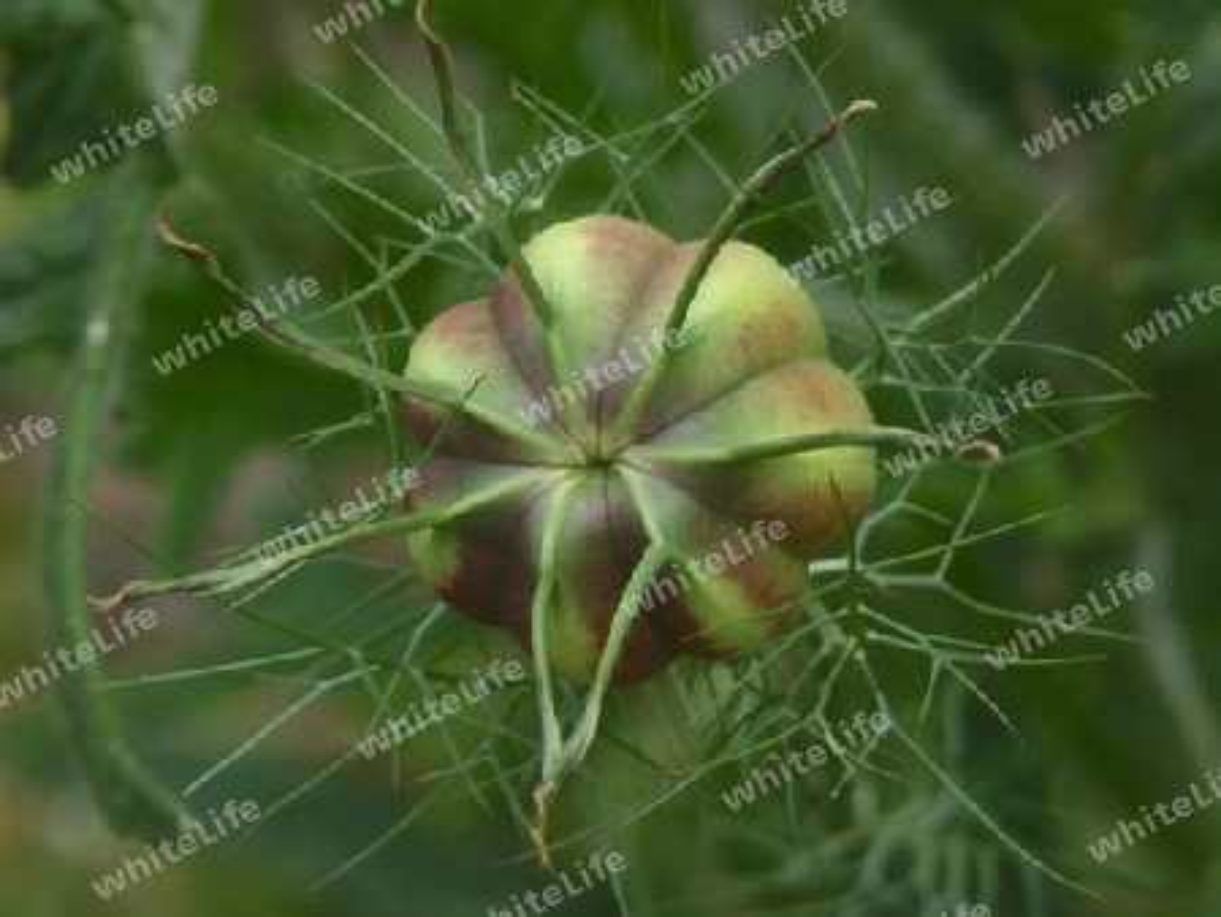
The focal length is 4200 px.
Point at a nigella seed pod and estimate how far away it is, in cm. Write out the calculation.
Position in the image: (633, 451)
Endpoints: (416, 511), (856, 386)
Size in the image = sqrt((856 - 416)^2 + (511 - 386)^2) = 457 px
True size: about 2.4 cm
Depth = focal length * true size / size in the image = 4200 * 2.4 / 457 = 22.1 cm
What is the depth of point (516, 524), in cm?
21.9
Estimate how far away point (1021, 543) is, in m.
0.318
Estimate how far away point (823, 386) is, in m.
0.223
